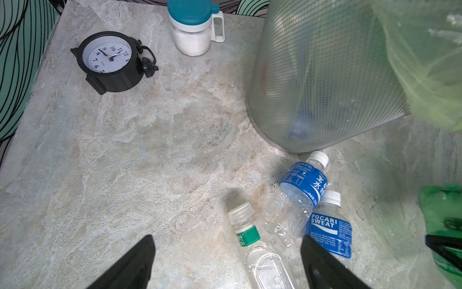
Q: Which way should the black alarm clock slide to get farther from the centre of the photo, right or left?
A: Left.
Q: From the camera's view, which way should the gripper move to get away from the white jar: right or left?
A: Right.
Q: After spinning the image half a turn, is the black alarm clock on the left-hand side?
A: No.
